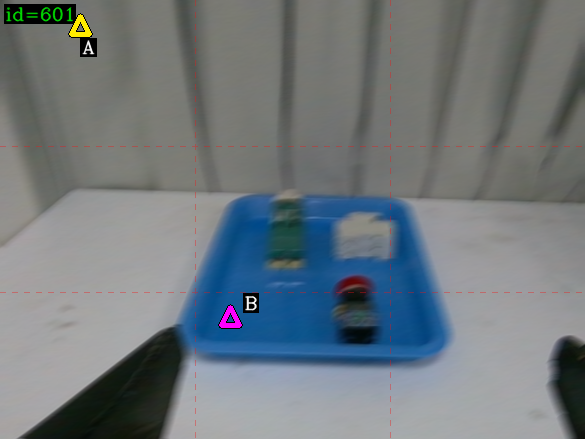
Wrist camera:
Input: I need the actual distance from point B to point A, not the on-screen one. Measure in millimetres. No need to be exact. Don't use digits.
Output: Four hundred fifty-six millimetres
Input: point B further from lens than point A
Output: No
